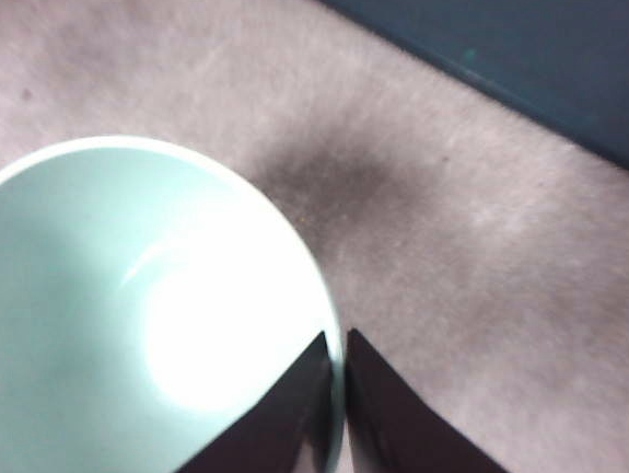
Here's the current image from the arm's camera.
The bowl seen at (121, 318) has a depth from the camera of 17.4 centimetres.
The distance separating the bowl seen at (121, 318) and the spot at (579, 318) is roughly 15.7 centimetres.
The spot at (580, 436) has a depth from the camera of 16.3 centimetres.
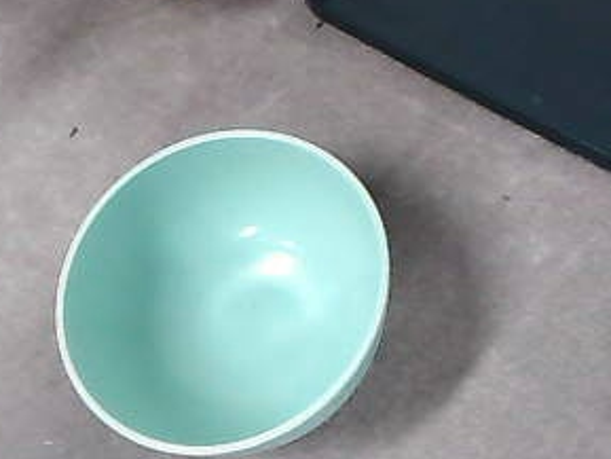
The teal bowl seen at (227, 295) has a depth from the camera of 37.4 centimetres.
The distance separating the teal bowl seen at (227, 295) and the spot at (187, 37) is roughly 13.8 centimetres.
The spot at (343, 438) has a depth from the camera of 34.7 centimetres.
